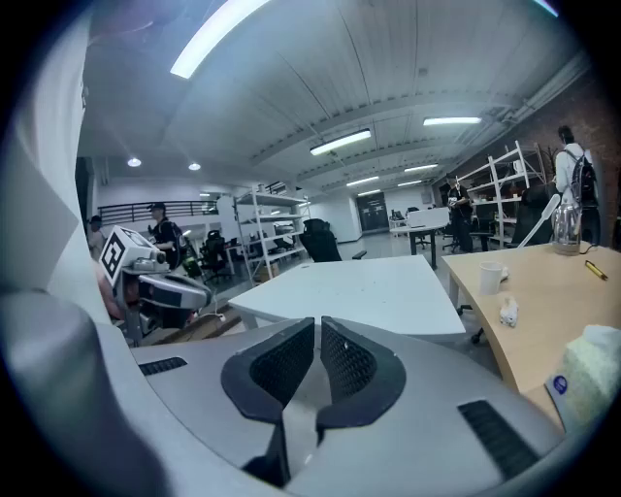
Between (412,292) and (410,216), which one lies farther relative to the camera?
(410,216)

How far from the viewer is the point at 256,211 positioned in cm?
240.4

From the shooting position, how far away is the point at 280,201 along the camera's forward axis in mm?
3360

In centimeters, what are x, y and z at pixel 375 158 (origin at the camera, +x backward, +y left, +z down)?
(-361.8, -162.1, -246.6)

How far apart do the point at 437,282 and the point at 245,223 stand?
295.2cm

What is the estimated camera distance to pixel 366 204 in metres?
5.488

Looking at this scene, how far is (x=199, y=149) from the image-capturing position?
2.047 meters

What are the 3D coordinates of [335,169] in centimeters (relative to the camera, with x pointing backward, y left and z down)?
(-413.0, -53.9, -232.9)

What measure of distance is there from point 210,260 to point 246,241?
42.99 inches

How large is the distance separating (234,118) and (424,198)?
20.058 feet

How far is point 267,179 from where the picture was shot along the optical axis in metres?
4.065

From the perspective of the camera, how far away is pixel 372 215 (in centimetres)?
549.0

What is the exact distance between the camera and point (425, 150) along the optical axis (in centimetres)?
333.5

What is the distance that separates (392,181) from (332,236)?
200.14 inches

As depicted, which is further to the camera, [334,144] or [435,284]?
[334,144]

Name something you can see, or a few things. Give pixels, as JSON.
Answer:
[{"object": "tissue pack", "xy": [588, 374]}]

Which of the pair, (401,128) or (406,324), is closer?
(406,324)

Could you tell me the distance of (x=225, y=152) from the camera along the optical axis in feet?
8.077
